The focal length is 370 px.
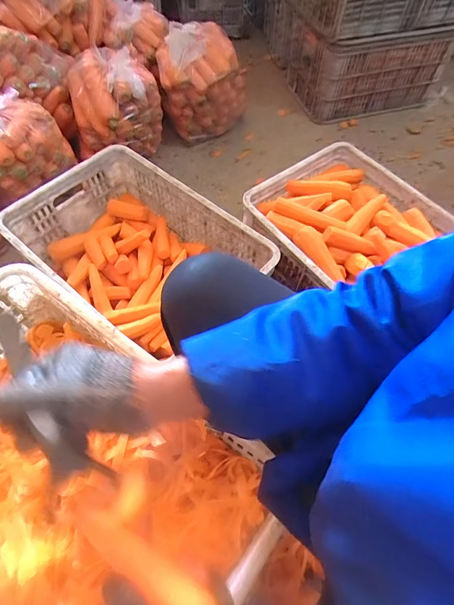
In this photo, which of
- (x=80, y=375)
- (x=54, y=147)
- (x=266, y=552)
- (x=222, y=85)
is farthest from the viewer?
(x=222, y=85)

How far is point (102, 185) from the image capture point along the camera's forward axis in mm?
971

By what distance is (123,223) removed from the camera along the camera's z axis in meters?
0.99

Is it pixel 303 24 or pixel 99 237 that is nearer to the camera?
pixel 99 237

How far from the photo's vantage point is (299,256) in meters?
0.73

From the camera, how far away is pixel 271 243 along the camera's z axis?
75.2 centimetres

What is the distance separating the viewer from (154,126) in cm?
124.2

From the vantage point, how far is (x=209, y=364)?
31.6 centimetres

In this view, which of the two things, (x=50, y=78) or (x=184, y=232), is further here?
(x=50, y=78)

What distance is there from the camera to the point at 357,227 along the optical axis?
801 mm

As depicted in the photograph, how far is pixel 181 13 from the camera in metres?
2.12

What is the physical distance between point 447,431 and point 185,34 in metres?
1.43

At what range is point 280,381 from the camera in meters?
0.32

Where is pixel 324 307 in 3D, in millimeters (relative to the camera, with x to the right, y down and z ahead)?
(89, 4, 336)

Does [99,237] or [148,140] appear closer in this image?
[99,237]

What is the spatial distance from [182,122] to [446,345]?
1.35 meters

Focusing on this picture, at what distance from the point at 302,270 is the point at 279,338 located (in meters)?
0.45

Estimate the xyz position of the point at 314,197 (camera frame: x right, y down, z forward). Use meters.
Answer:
(0.200, -0.240, 0.837)

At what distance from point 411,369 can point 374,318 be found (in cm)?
7.6

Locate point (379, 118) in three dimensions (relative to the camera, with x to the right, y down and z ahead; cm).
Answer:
(61.5, -74.6, 148.7)

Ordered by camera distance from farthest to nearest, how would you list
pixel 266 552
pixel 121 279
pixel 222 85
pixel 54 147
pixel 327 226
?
pixel 222 85
pixel 54 147
pixel 121 279
pixel 327 226
pixel 266 552

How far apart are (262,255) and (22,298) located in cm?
48.7

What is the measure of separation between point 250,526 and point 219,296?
1.081 ft
